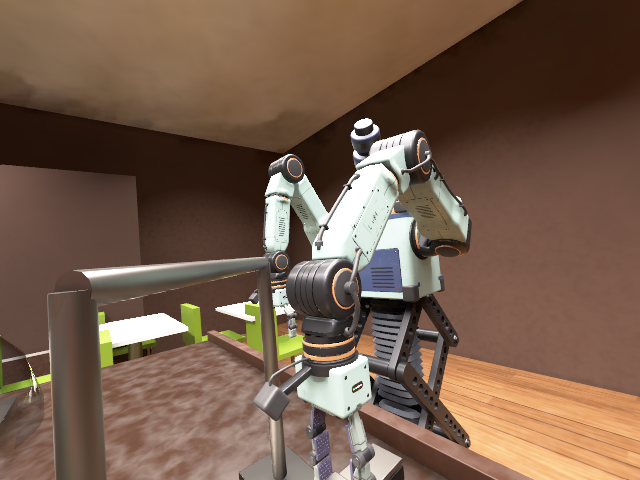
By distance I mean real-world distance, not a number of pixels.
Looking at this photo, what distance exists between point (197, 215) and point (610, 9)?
4.699m

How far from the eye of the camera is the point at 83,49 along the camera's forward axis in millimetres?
2450

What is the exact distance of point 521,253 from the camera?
2437 millimetres

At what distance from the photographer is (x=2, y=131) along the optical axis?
3061 mm

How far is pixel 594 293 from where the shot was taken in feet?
6.860

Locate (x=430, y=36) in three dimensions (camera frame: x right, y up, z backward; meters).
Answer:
(1.054, 1.941, -2.670)

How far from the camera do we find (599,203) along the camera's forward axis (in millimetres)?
2051

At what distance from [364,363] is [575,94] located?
9.506 feet

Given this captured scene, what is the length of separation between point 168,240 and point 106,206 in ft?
3.890

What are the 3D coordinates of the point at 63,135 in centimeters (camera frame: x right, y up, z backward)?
(-309.3, 126.0, -337.6)

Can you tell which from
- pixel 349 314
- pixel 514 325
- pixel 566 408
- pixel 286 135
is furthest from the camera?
pixel 286 135

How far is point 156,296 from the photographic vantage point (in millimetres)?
3823

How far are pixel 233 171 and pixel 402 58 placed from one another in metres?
2.999

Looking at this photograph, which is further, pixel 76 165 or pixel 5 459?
pixel 76 165

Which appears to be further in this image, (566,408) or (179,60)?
(179,60)

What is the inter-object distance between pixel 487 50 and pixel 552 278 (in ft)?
6.921

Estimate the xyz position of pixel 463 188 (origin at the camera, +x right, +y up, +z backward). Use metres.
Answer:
(1.432, 0.514, -2.793)

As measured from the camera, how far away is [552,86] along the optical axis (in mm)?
2230

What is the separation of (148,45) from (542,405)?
4220 mm

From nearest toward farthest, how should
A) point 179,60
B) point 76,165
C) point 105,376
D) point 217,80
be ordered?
point 105,376 < point 179,60 < point 217,80 < point 76,165

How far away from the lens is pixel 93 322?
5.29 inches

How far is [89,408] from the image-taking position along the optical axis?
0.422ft

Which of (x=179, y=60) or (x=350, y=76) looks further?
(x=350, y=76)
